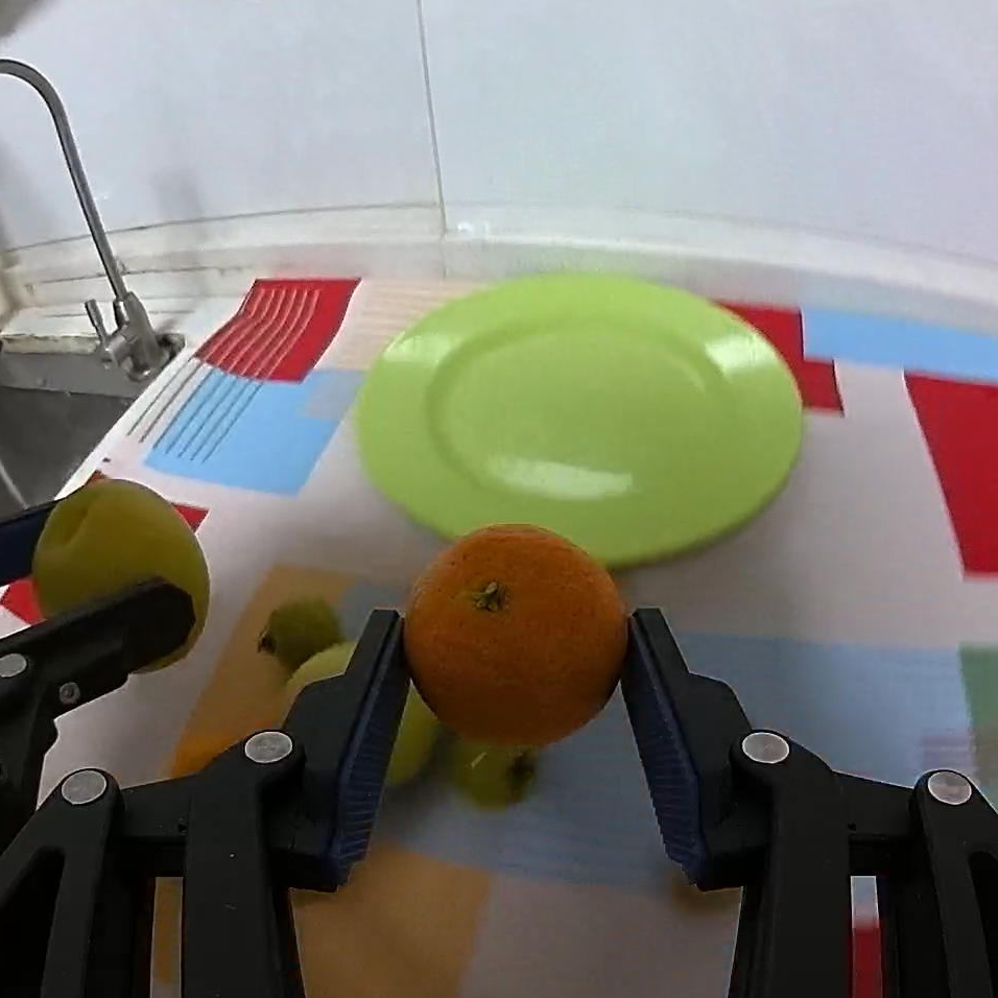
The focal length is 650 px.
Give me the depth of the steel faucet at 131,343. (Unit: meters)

I'd say 0.401 m.

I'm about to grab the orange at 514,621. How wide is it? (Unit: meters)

0.038 m or so.

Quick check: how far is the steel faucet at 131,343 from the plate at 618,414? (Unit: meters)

Straight line: 0.343 m.

